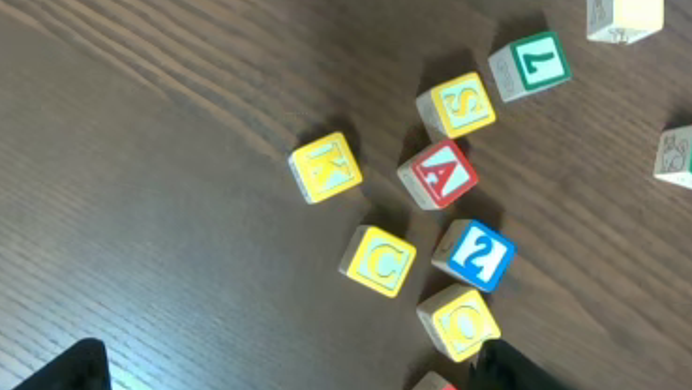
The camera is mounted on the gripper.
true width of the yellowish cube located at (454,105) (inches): 1.5
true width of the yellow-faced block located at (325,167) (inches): 1.3
